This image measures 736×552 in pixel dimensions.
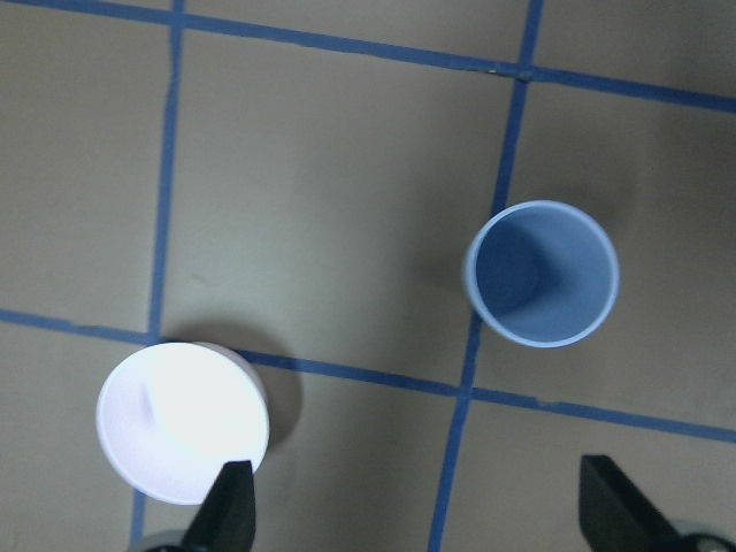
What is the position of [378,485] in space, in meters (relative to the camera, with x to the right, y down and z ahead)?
(0.006, 0.171, 0.439)

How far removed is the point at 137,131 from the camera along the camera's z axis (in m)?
0.406

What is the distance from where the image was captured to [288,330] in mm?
422

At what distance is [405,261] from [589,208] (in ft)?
0.468

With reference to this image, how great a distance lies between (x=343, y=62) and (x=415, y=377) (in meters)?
0.246

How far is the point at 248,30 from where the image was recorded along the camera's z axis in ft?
1.280

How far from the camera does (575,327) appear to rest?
0.341 metres

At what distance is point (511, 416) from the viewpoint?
42.5 cm

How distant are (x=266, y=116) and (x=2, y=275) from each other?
0.822 feet

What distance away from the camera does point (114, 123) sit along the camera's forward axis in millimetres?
406

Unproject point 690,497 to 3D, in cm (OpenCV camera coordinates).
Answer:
(25.7, 17.7, 42.8)

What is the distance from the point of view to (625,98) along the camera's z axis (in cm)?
38.5

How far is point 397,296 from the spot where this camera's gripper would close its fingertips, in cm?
25.8

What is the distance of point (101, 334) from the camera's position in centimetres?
43.2

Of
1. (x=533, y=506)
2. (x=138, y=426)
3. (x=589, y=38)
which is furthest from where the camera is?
(x=533, y=506)

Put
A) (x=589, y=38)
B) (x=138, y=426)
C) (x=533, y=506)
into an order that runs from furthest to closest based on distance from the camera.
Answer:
(x=533, y=506) → (x=138, y=426) → (x=589, y=38)

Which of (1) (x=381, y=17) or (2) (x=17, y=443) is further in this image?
(2) (x=17, y=443)

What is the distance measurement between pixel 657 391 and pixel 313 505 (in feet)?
0.955

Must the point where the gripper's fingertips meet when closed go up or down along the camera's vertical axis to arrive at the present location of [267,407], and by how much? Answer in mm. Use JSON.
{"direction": "down", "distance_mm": 46}

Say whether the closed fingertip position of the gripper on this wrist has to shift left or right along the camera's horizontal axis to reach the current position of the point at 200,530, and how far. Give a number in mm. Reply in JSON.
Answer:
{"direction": "left", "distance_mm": 48}

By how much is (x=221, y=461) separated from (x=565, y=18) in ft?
1.375

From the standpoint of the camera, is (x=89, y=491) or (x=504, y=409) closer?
(x=504, y=409)

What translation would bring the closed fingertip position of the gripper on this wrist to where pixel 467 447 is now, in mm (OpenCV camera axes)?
(65, 80, 270)

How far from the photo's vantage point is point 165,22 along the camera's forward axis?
393 millimetres

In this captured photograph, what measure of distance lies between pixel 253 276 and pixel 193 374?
0.095 metres

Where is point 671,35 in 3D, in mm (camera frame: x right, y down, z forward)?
(213, -173, 377)

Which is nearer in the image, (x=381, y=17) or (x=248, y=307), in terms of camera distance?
(x=381, y=17)
